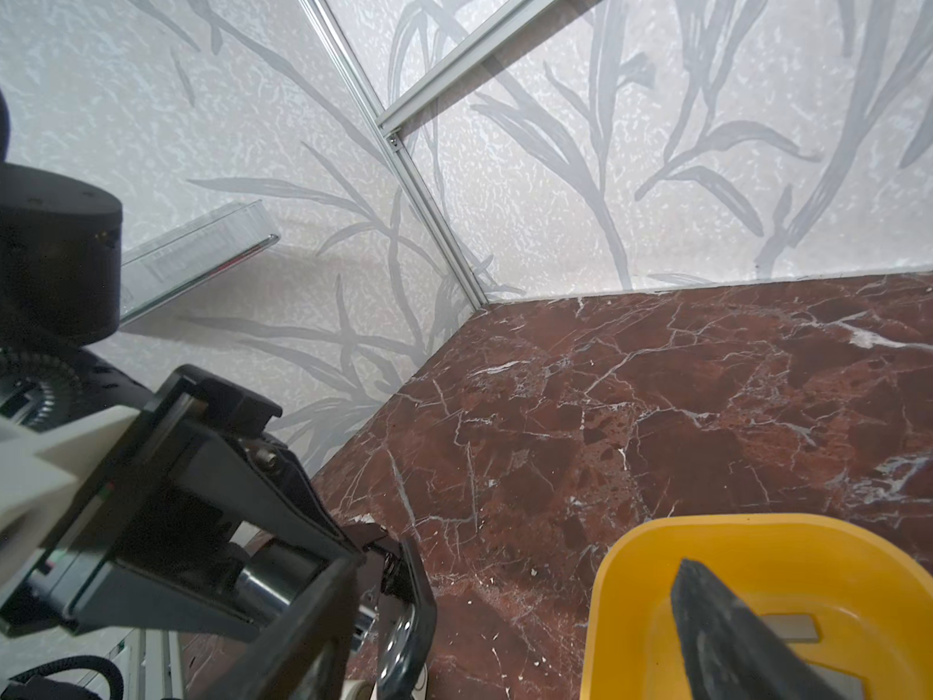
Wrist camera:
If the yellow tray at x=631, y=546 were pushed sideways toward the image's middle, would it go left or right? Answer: Left
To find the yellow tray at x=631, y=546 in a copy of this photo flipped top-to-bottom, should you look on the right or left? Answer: Right
